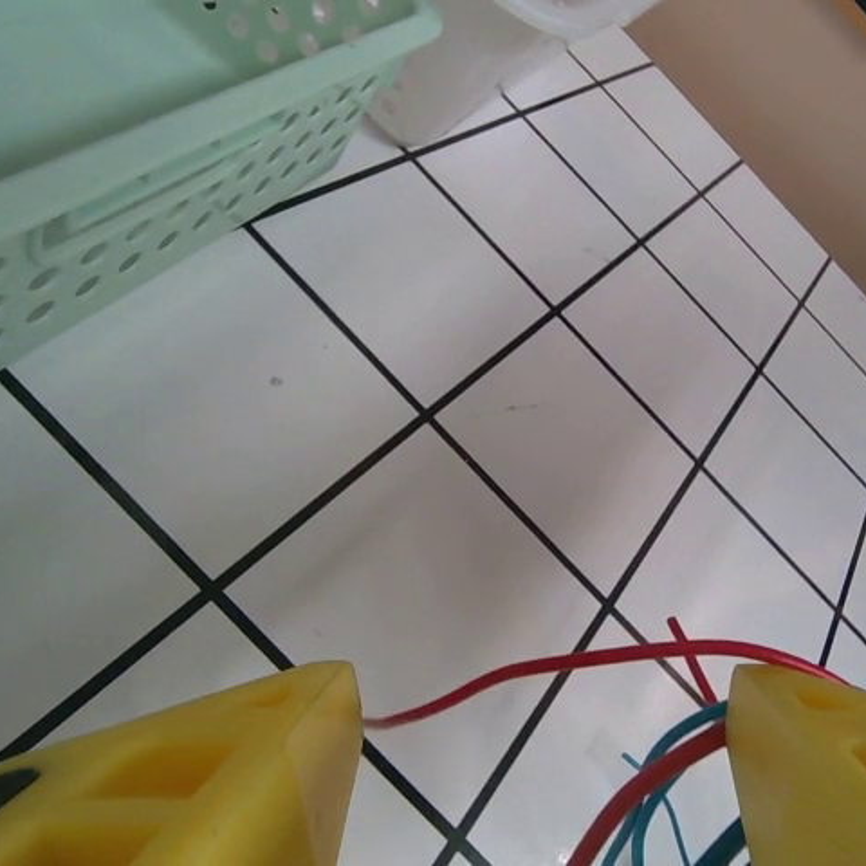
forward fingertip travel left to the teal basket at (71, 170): 8.5 centimeters.
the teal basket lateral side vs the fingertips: Left.
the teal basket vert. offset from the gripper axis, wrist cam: Up by 5.7 centimeters.
